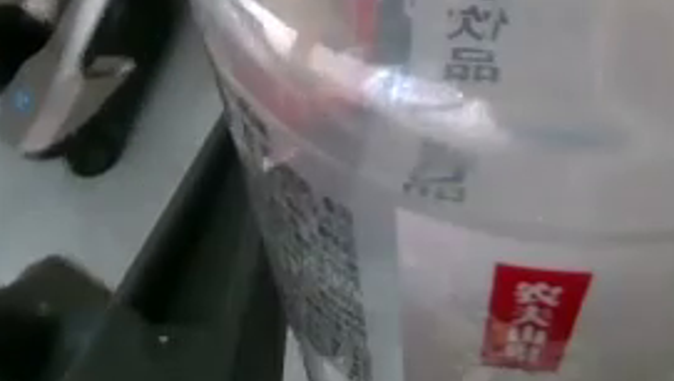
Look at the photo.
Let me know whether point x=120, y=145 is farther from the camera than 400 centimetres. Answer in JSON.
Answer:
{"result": false}
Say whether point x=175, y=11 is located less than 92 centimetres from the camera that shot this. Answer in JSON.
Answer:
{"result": false}
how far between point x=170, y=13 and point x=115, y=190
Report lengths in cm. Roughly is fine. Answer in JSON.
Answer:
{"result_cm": 38}
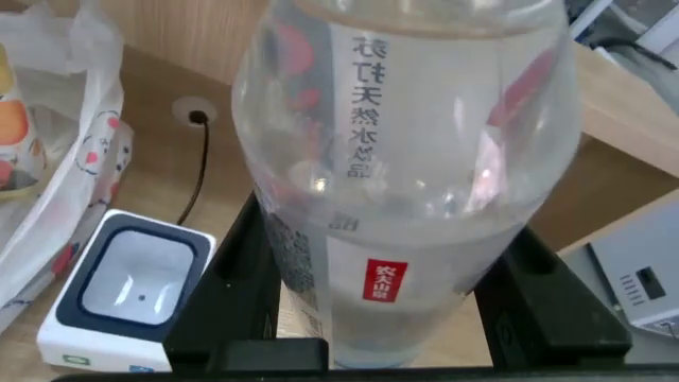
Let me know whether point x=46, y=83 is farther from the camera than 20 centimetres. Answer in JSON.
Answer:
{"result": true}
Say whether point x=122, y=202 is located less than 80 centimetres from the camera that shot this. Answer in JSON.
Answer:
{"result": true}
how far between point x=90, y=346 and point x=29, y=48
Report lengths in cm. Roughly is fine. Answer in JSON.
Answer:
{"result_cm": 28}
